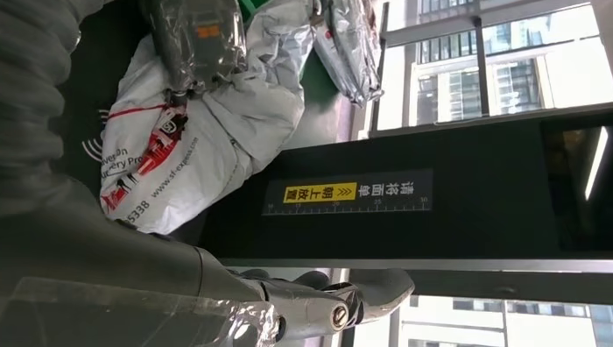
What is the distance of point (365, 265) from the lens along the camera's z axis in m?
0.37

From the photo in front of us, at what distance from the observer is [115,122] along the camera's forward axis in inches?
14.01

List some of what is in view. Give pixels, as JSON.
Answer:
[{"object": "parcel", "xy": [209, 145]}]

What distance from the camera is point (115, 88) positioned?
0.38 meters

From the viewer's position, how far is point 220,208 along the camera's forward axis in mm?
471
